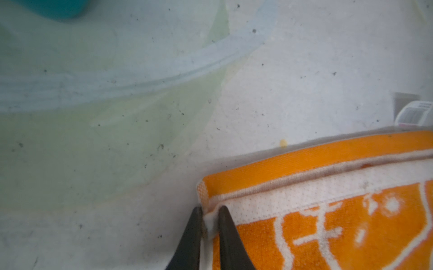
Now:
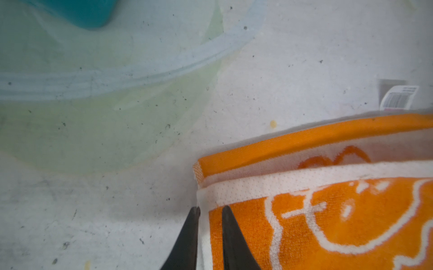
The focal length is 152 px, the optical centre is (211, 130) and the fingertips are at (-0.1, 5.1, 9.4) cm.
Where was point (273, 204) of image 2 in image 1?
[283, 228]
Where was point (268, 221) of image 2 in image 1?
[279, 250]
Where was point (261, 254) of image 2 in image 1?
out of view
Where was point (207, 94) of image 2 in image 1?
[209, 107]
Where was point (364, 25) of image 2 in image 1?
[377, 35]
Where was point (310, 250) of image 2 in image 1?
out of view
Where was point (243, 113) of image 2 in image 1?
[250, 131]
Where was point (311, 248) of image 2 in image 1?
out of view
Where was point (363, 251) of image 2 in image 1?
out of view
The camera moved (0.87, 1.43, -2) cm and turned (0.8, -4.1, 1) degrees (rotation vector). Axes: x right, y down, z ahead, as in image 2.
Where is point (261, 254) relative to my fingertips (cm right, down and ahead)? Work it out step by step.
Same point in image 1: out of view, so can't triangulate
Depth by eye ≈ 11.5 cm
Right of the camera ≈ 3.8 cm
Down from the camera ≈ 8.8 cm
Offset = (right, down, depth) - fingertips = (3.8, 8.8, 11.5) - (-0.1, 5.1, 9.4) = (3.9, 3.7, 2.1) cm
Between the fingers? no
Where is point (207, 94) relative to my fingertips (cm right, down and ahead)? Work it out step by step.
Same point in image 1: (209, 107)
Lens distortion: small, but non-square pixels can throw off triangulation
Depth by eye ≈ 12.1 cm
Right of the camera ≈ -0.3 cm
Down from the camera ≈ -2.7 cm
Offset = (right, down, depth) - fingertips = (-0.3, -2.7, 12.1) - (-0.1, 5.1, 9.4) = (-0.2, -7.8, 2.7) cm
Between the fingers? no
